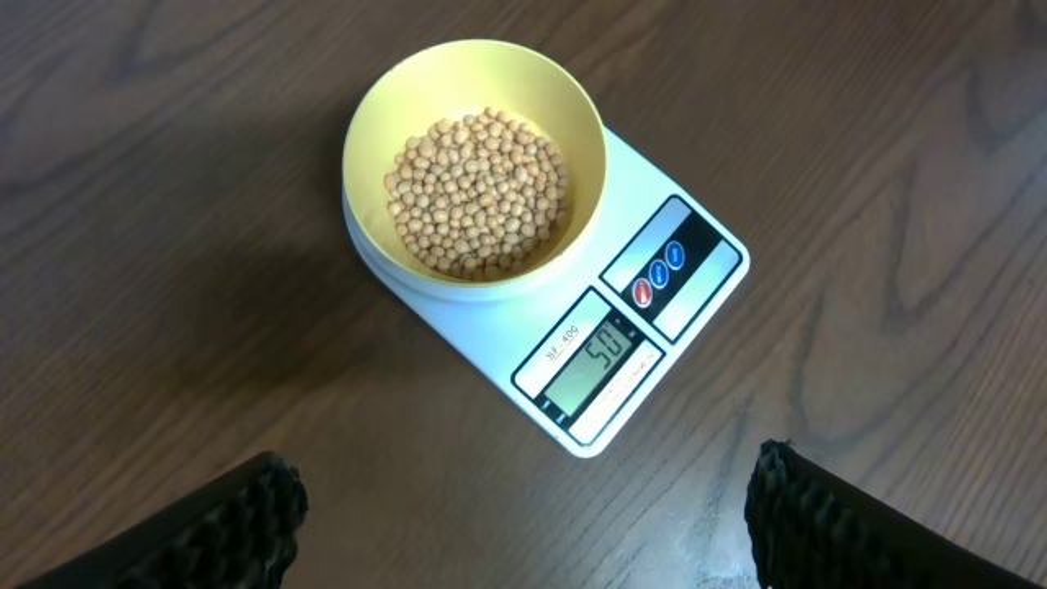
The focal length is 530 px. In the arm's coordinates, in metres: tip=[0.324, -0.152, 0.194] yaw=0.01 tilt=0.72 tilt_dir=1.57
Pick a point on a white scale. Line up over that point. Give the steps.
White scale: pixel (576, 344)
Where the gripper would land: (521, 454)
Offset right in the image ≈ 0.030 m
Offset up in the image ≈ 0.057 m
Image right, in the arm's axes = (cos(yaw), sin(yaw)) = (cos(0.01), sin(0.01)) = (1.000, 0.010)
Image up, in the arm's axes = (-sin(yaw), cos(yaw)) = (-0.010, 1.000)
Move = offset right * image right + offset up * image up = 0.030 * (1.000, 0.010) + 0.057 * (-0.010, 1.000) = (0.029, 0.057) m
New position = tip + move = (0.324, -0.152) + (0.029, 0.057) = (0.353, -0.095) m
Length of the move = sqrt(0.029^2 + 0.057^2) = 0.064 m
Lined up already (within 0.02 m)? 0.064 >= 0.02, so no
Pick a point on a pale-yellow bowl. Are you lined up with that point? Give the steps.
Pale-yellow bowl: pixel (463, 76)
Where the gripper would land: (521, 454)
Offset right in the image ≈ -0.031 m
Offset up in the image ≈ 0.184 m
Image right, in the arm's axes = (cos(yaw), sin(yaw)) = (cos(0.01), sin(0.01)) = (1.000, 0.010)
Image up, in the arm's axes = (-sin(yaw), cos(yaw)) = (-0.010, 1.000)
Move = offset right * image right + offset up * image up = -0.031 * (1.000, 0.010) + 0.184 * (-0.010, 1.000) = (-0.033, 0.184) m
New position = tip + move = (0.324, -0.152) + (-0.033, 0.184) = (0.291, 0.032) m
Length of the move = sqrt((-0.033)^2 + 0.184^2) = 0.187 m
Lined up (within 0.02 m)? 0.187 >= 0.02, so no
